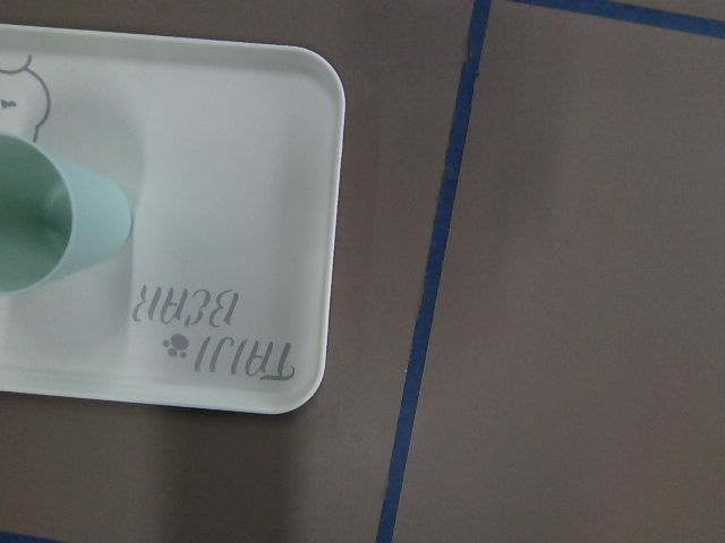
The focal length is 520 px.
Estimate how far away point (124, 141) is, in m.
0.324
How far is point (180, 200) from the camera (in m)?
0.327
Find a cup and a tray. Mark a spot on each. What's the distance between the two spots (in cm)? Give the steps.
Cup: pixel (45, 221), depth: about 32.3 cm
Tray: pixel (227, 170), depth: about 32.5 cm
Offset in the image plane: about 11.6 cm
Depth offset = 32.5 - 32.3 = 0.2 cm
Distance = sqrt(offset in the image plane^2 + depth offset^2) = sqrt(11.6^2 + 0.2^2) = 11.6 cm
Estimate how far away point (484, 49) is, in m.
0.320
